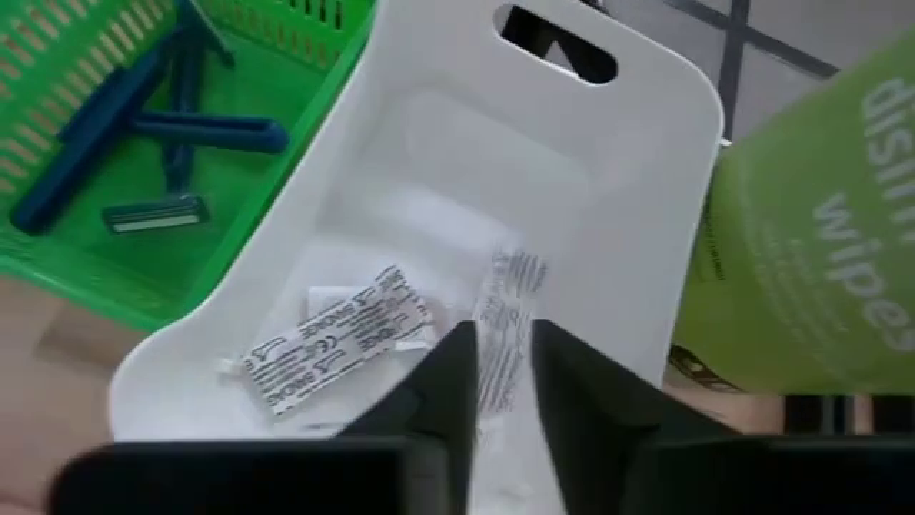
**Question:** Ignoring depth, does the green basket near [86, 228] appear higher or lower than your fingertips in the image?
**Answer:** The green basket near [86, 228] is higher in the image.

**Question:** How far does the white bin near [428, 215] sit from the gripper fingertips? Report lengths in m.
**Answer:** I estimate 0.120 m.

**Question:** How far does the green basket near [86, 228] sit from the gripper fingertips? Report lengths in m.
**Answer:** I estimate 0.182 m.

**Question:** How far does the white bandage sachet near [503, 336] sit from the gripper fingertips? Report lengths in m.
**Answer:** I estimate 0.105 m.

